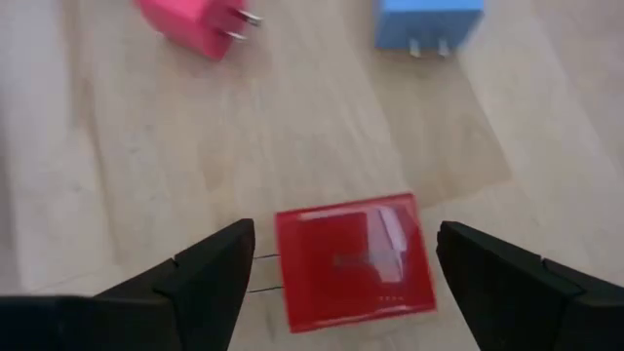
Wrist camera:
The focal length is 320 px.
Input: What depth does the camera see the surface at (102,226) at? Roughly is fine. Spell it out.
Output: One hundred forty-nine millimetres
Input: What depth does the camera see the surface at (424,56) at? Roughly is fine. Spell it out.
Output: One hundred sixty millimetres
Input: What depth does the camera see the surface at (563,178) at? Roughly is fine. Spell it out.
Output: One hundred forty-five millimetres
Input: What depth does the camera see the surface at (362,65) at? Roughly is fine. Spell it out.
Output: One hundred sixty millimetres
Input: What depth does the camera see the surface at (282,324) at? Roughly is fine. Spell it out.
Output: One hundred thirty-eight millimetres
